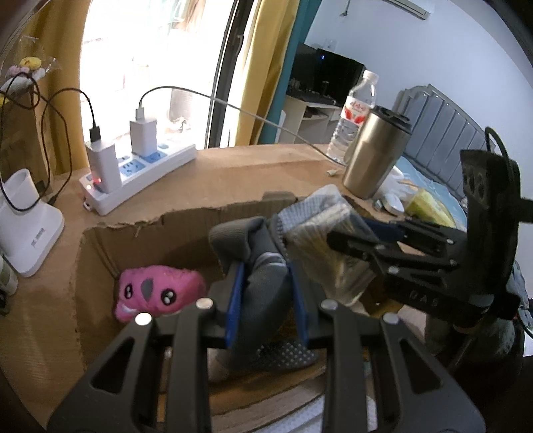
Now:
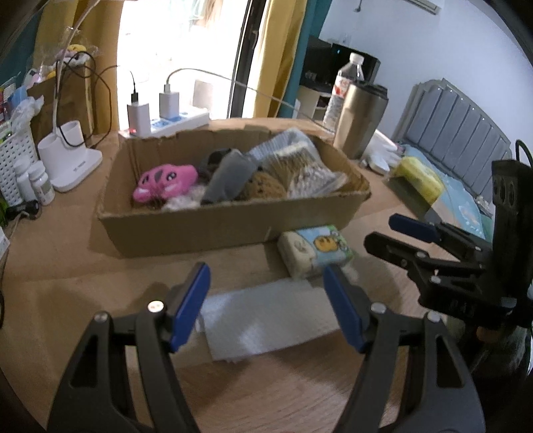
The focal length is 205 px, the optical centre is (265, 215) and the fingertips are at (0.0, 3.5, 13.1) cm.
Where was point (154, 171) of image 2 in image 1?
[139, 277]
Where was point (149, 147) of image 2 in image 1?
[122, 237]
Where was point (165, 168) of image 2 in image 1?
[155, 276]
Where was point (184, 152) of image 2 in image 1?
[175, 240]
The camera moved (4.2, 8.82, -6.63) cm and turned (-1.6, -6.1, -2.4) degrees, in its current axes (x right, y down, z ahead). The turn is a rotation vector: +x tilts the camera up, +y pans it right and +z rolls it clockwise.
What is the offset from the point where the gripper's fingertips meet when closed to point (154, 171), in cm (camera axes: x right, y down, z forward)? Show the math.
In image 1: (139, 277)
Lens distortion: too large to triangulate
Depth by eye ≈ 19.8 cm
Right of the camera ≈ -12.2 cm
Down from the camera ≈ -4.9 cm
From the fingertips = (right, down, depth) − fingertips = (-12.2, -4.9, 19.8) − (0.0, 3.5, 13.1) = (-12.2, -8.4, 6.7) cm
Between the fingers? no
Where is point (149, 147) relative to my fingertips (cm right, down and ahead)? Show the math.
In image 1: (122, 237)
Lens distortion: too large to triangulate
Depth by eye ≈ 20.3 cm
Right of the camera ≈ -13.6 cm
Down from the camera ≈ -8.0 cm
From the fingertips = (right, down, depth) − fingertips = (-13.6, -8.0, 20.3) − (0.0, 3.5, 13.1) = (-13.6, -11.5, 7.2) cm
Between the fingers? no
